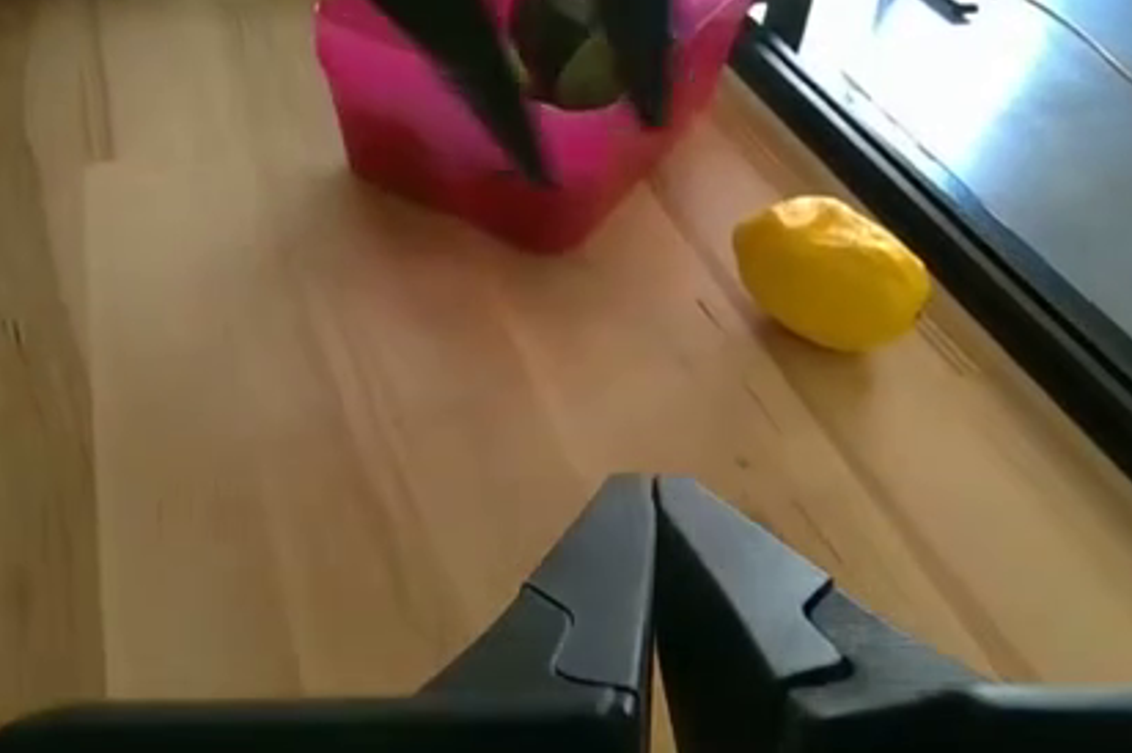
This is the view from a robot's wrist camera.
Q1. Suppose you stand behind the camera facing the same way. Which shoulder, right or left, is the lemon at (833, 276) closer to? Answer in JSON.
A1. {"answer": "right"}

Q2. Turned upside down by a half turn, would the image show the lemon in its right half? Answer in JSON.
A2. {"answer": "no"}

